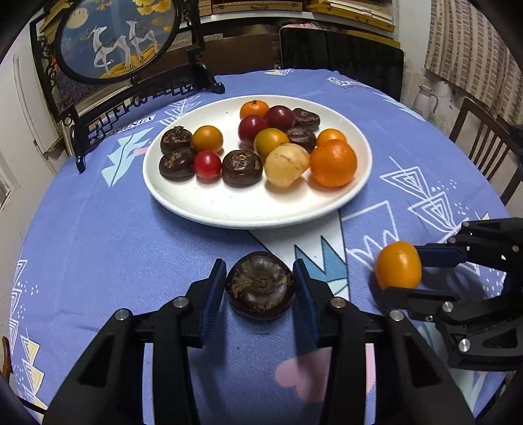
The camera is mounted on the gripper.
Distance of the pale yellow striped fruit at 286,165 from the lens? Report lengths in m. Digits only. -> 0.157
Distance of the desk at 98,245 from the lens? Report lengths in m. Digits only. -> 0.165
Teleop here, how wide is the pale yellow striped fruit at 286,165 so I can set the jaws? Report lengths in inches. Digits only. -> 1.6
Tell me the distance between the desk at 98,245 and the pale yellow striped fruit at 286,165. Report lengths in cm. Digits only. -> 20.9
